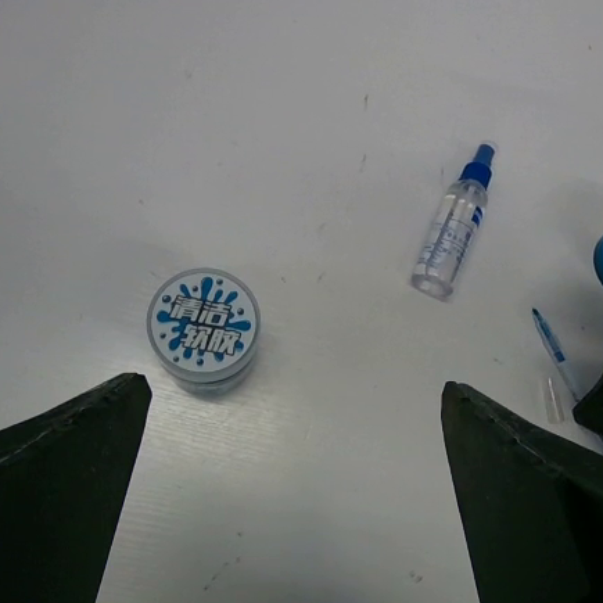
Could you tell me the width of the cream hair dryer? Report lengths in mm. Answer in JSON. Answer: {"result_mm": null}
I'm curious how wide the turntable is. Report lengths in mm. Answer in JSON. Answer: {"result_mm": null}
Find the round blue-white pot. Give the pixel, then the depth in mm. Answer in JSON. Answer: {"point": [204, 326], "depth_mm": 305}
